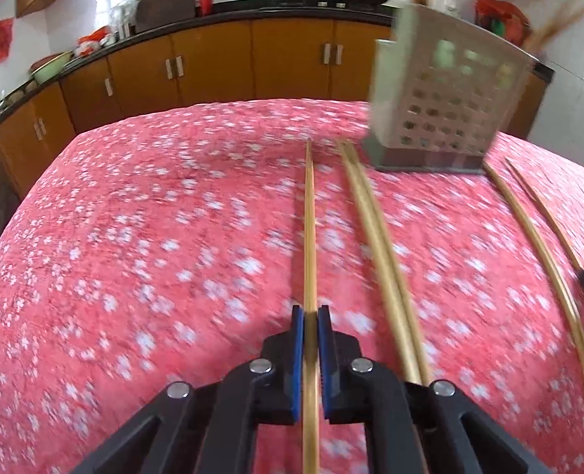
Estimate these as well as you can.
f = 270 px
Calculate the distance from the perforated grey utensil holder at pixel [440, 110] to the bamboo chopstick at pixel [309, 235].
(a) 26 cm
(b) 47 cm
(c) 84 cm
(d) 15 cm
-> d
Is the surface at [204, 366] less than 4.8 cm from the camera?
(a) Yes
(b) No
-> b
I'd like the distance from the camera to the perforated grey utensil holder at pixel [440, 110].
(a) 11 cm
(b) 25 cm
(c) 17 cm
(d) 8 cm
-> c
